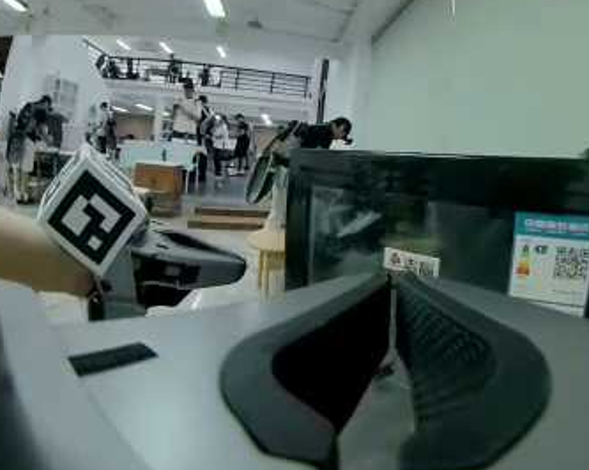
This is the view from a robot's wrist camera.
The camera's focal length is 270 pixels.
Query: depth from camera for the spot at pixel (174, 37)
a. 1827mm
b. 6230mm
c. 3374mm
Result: c. 3374mm
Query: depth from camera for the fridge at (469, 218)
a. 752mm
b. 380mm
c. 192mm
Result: c. 192mm
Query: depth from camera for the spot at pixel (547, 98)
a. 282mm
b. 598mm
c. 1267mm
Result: b. 598mm
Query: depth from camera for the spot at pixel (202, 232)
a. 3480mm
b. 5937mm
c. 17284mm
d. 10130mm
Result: a. 3480mm
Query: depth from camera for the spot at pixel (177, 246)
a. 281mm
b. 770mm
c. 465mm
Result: a. 281mm
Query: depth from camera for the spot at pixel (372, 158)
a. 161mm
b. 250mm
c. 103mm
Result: b. 250mm
